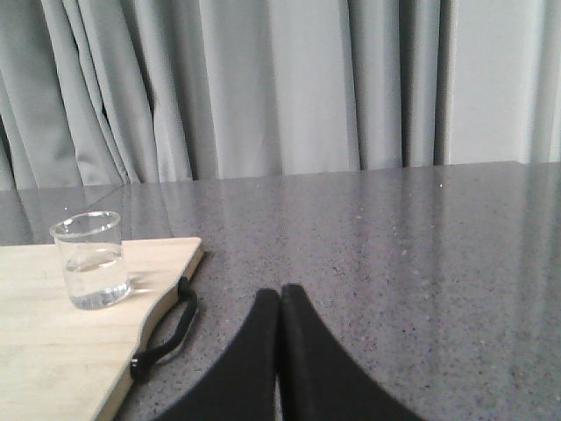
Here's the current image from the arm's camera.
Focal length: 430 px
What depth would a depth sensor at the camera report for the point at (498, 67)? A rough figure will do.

68 cm.

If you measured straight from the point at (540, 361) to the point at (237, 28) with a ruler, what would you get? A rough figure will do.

62 cm.

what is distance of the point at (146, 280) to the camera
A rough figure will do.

36 cm.

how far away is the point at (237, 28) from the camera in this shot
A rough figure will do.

69 cm.

